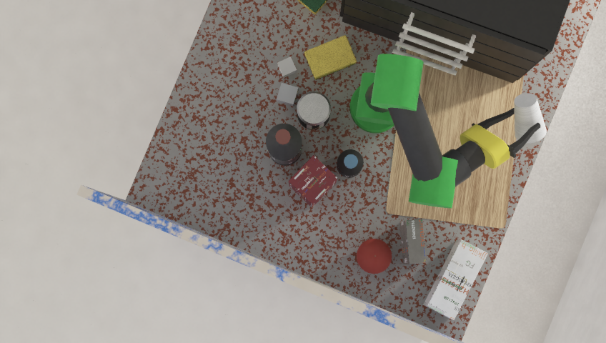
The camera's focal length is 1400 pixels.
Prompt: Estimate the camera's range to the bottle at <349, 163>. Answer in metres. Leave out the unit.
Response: 3.01

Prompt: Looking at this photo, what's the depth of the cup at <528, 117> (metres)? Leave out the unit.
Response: 2.85

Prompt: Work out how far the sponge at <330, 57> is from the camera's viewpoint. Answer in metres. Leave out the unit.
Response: 3.11

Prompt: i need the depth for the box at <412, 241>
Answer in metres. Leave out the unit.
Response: 2.93

